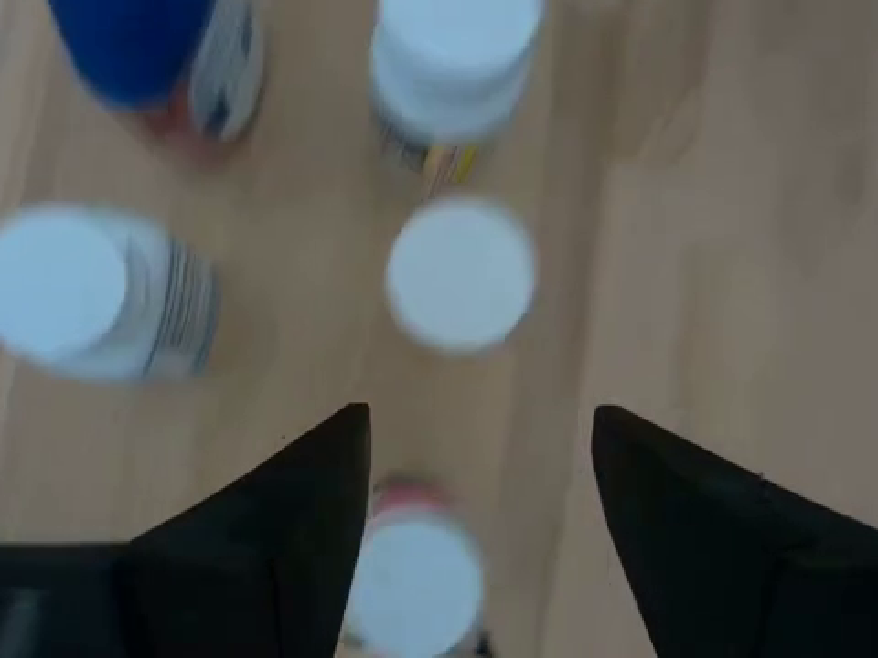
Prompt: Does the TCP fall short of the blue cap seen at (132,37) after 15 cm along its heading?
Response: No.

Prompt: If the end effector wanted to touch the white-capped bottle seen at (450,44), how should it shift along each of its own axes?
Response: 0.6 cm left, 7.4 cm up and 7.4 cm forward.

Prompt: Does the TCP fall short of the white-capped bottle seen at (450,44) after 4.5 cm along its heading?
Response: Yes.

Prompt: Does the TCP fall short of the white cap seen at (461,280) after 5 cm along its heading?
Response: Yes.

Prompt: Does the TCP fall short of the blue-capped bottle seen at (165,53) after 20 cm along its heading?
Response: No.

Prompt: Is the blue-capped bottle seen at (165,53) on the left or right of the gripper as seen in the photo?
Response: Left.

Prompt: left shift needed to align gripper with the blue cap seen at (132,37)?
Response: Yes.

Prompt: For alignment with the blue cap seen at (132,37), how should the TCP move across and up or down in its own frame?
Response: 9.3 cm left and 7.7 cm up.

